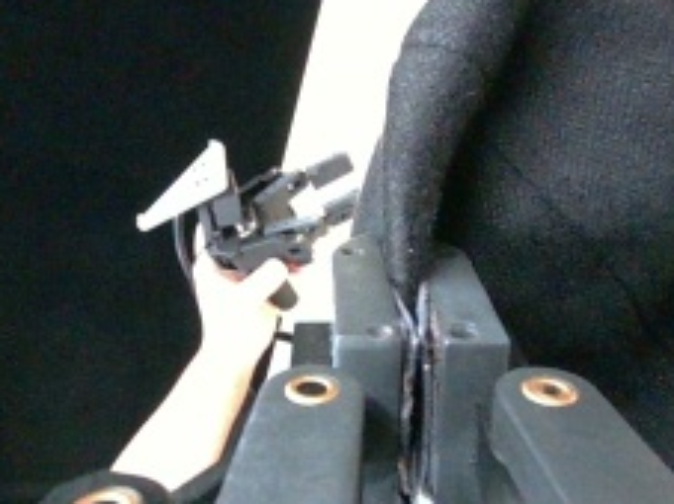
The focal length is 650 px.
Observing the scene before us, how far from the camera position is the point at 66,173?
122.7 cm

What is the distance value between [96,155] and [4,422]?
0.589 m

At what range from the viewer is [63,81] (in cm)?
117.8

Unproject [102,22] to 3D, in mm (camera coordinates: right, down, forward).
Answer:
(-430, -423, 1177)

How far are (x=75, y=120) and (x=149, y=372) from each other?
565 mm

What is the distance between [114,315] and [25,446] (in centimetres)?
34.0

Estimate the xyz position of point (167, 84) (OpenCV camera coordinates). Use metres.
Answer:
(-0.331, -0.329, 1.259)

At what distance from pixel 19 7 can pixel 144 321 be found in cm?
65.2

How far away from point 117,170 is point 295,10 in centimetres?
48.7

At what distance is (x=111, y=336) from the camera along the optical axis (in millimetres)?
1366

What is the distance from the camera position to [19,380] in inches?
51.71

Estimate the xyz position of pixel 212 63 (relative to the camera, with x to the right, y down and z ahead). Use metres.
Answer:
(-0.248, -0.377, 1.284)

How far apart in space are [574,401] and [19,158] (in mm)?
1281

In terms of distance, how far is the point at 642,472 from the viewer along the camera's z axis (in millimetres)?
61

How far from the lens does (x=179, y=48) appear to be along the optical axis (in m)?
1.250

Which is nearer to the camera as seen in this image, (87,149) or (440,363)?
(440,363)

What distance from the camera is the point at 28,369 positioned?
4.311 feet

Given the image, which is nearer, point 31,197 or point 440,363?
point 440,363

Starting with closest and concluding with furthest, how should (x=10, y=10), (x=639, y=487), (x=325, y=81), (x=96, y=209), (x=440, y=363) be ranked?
(x=639, y=487) < (x=440, y=363) < (x=325, y=81) < (x=10, y=10) < (x=96, y=209)

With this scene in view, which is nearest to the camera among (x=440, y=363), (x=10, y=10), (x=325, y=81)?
(x=440, y=363)

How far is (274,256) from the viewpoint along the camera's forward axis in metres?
0.507

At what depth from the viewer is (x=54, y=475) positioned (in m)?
1.419
